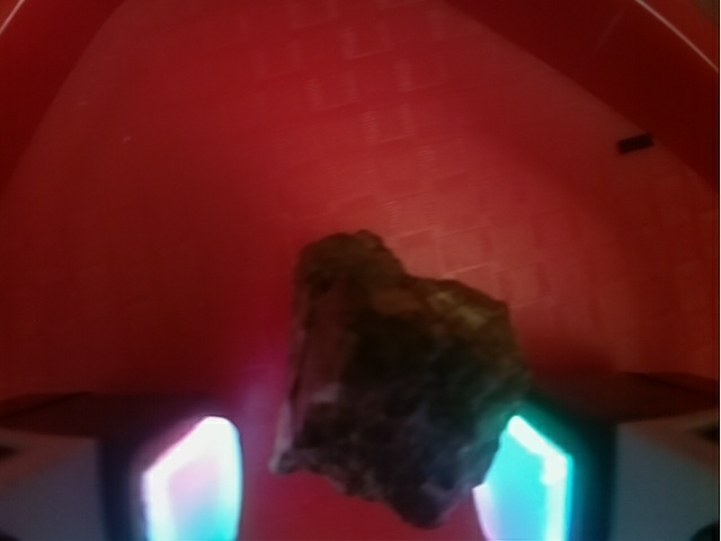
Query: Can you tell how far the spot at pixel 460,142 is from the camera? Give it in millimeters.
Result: 80
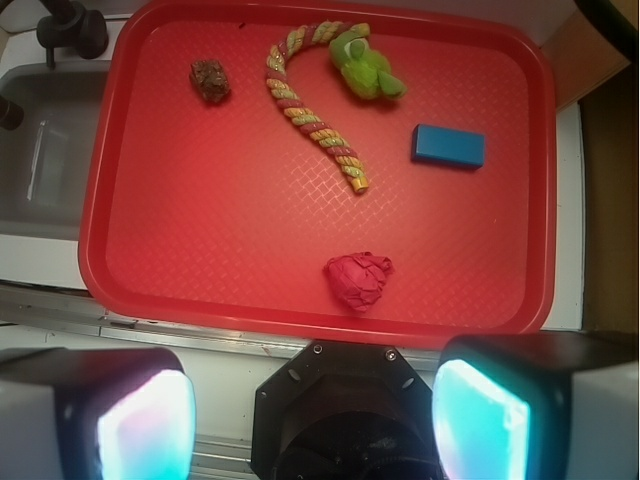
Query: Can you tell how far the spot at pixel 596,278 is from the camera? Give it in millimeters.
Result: 287
